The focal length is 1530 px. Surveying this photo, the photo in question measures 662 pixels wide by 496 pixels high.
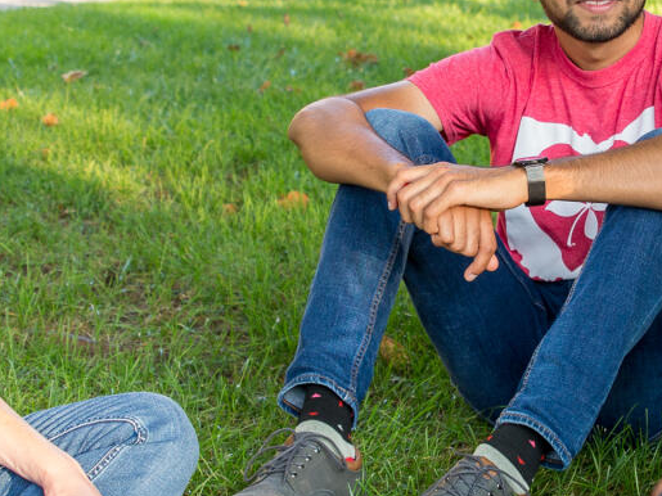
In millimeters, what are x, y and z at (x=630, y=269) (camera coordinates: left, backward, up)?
(-541, -2724, -39)

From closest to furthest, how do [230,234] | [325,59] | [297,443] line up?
[297,443], [230,234], [325,59]

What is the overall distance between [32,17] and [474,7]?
2756 mm

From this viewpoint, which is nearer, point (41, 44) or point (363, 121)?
point (363, 121)

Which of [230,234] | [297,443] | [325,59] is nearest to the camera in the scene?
[297,443]

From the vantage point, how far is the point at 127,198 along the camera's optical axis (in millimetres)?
5215

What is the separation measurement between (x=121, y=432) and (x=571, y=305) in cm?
81

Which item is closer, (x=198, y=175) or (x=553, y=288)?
(x=553, y=288)

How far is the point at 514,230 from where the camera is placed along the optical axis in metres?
3.26

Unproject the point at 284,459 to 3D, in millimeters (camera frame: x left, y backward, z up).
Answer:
(81, -2919, -395)

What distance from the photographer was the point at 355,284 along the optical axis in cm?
297

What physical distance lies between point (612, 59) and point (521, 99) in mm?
228

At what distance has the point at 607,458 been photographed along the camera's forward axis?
311cm

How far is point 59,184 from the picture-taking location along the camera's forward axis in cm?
539

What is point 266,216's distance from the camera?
4879 millimetres

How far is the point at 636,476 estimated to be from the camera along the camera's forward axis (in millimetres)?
2985

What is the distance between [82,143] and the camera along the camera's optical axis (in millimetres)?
5970

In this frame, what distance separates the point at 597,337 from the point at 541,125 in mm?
688

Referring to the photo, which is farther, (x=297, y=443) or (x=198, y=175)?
(x=198, y=175)

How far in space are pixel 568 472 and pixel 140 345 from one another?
132 centimetres

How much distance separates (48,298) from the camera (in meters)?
4.28

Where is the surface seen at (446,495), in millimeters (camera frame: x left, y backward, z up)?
(-209, -2737, -440)

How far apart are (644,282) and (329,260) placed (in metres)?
0.63
